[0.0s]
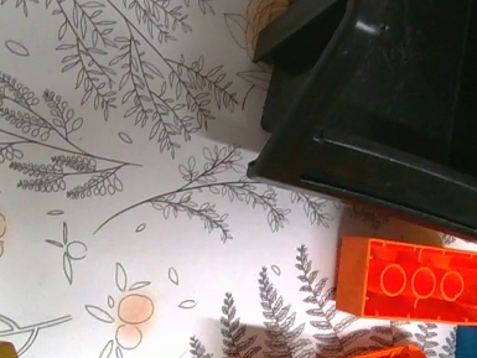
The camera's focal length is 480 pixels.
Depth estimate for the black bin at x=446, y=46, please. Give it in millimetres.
237 mm
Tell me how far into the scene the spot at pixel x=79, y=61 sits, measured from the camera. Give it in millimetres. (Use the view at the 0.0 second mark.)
176 mm
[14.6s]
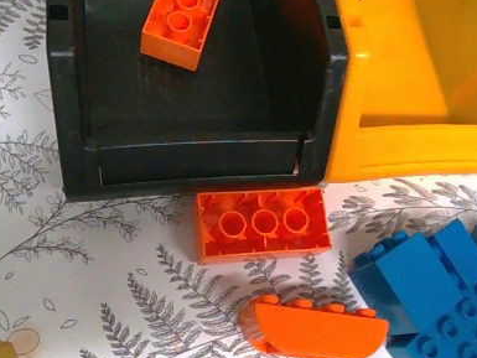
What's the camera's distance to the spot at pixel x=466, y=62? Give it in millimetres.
289 mm
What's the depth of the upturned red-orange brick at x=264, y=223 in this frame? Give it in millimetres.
236 mm
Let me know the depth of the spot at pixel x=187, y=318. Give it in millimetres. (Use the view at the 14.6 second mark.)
228 mm
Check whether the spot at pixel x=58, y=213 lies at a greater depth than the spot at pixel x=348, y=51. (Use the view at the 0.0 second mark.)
yep
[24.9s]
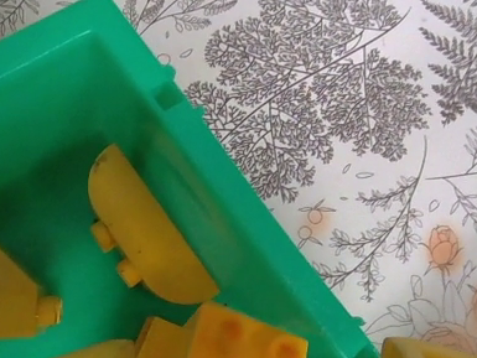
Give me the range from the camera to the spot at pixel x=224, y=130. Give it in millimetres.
216 mm
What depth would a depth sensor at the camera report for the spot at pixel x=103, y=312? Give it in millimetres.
184 mm
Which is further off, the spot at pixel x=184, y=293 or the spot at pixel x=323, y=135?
the spot at pixel x=323, y=135
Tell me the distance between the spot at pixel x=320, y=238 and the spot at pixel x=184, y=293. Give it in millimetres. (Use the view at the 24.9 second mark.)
77 mm
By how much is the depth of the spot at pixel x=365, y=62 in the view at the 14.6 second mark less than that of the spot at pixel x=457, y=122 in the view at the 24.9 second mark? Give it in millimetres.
41 mm
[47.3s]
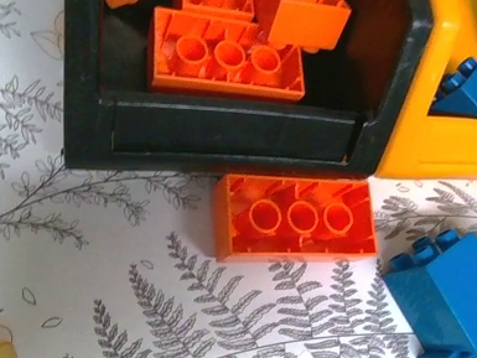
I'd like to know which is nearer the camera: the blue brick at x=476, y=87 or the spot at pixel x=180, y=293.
the spot at pixel x=180, y=293
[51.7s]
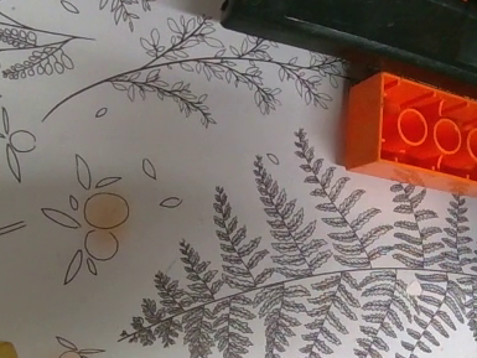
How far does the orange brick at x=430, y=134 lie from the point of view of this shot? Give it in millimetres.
169 mm
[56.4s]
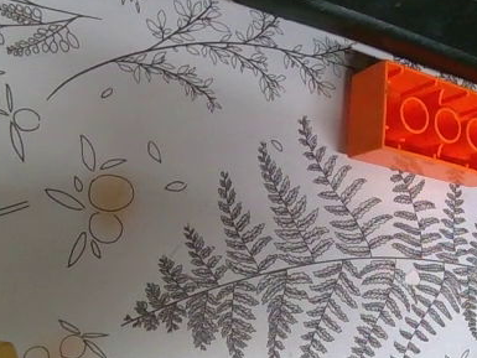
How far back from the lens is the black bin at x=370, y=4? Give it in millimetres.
144 mm
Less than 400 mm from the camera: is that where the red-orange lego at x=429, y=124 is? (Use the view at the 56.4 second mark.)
yep
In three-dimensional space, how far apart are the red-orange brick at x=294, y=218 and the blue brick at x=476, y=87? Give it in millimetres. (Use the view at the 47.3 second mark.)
113 mm
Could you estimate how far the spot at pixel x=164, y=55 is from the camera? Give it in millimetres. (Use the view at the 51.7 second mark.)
157 mm
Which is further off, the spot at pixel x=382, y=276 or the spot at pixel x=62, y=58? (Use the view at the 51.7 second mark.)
the spot at pixel x=382, y=276
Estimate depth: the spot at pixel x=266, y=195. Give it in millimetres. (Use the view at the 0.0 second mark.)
199 mm
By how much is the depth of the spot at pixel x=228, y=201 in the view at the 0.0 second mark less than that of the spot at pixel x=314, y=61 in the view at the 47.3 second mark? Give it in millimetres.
36 mm
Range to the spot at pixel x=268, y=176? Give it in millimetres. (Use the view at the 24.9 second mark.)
216 mm
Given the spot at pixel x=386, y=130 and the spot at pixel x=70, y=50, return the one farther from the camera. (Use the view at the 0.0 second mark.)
the spot at pixel x=386, y=130
